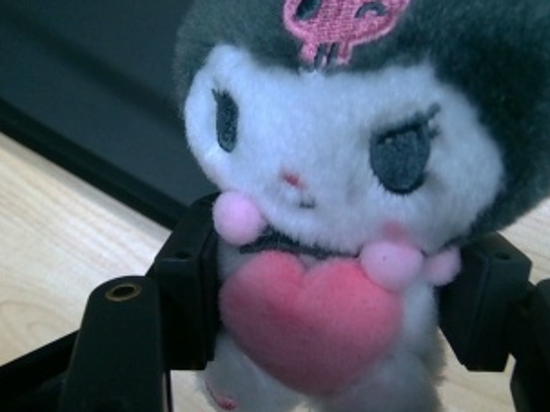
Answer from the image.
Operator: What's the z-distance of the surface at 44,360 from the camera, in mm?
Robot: I'd say 66 mm.
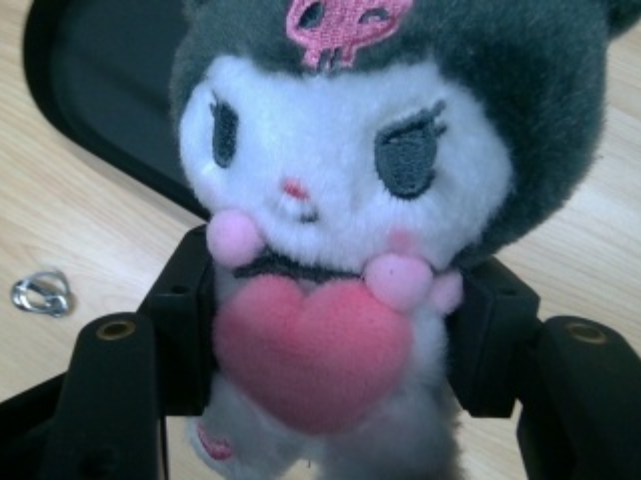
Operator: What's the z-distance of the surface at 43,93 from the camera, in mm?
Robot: I'd say 306 mm.
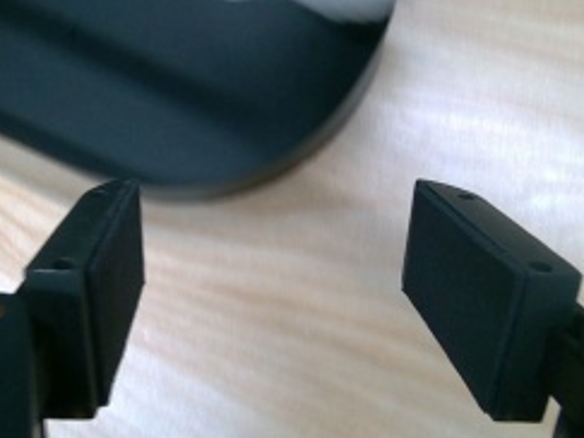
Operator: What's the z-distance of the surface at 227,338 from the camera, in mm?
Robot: I'd say 184 mm.
